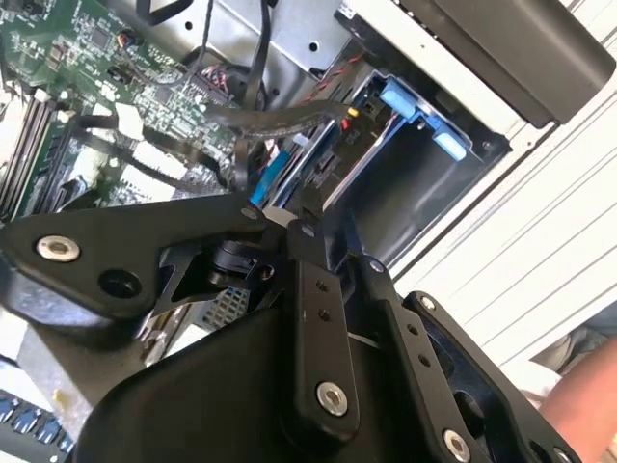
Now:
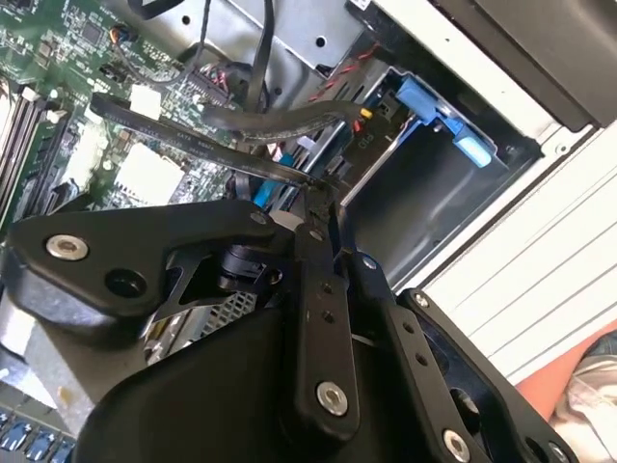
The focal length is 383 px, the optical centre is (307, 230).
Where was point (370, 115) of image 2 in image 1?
[357, 113]
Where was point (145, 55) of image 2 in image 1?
[150, 58]
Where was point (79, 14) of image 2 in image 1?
[88, 20]
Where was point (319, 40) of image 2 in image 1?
[312, 45]
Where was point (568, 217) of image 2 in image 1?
[552, 212]
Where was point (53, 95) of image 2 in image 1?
[63, 96]
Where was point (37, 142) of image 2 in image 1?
[47, 140]
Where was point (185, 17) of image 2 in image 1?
[188, 23]
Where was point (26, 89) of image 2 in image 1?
[38, 90]
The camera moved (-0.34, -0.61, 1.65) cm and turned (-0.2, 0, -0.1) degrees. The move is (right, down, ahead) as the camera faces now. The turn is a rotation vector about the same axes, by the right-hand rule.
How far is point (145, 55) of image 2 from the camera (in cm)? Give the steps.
Same point in image 1: (150, 58)
Lens distortion: small
Without the rotation = (150, 58) rotated by (0.2, 0, 0.1) degrees = (150, 56)
Disparity in x = 150 - 145 = 5 px, too small to triangulate
Estimated depth ≈ 27.5 cm
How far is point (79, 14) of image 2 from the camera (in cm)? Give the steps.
Same point in image 1: (88, 20)
Lens distortion: small
Without the rotation = (88, 20) rotated by (0.2, 0, 0.1) degrees = (88, 18)
Disparity in x = 88 - 79 = 9 px, too small to triangulate
Estimated depth ≈ 26.6 cm
